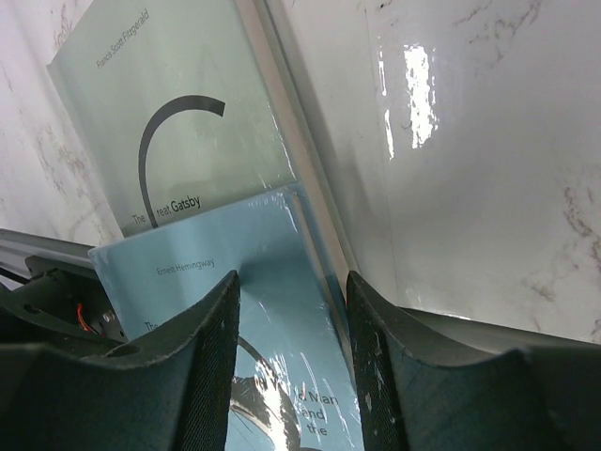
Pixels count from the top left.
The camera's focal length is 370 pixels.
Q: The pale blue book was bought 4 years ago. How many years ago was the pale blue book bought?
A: It was bought 4 years ago.
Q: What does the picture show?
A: A black gripper is over two overlapping pale books on a shiny, marbled white surface.
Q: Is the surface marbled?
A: Yes, it is.
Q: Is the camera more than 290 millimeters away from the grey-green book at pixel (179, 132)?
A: No
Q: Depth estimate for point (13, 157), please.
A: 350 millimeters
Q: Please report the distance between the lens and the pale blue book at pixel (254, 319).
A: 155 millimeters
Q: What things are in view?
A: Two books, a black gripper and a marbled white surface are in view.
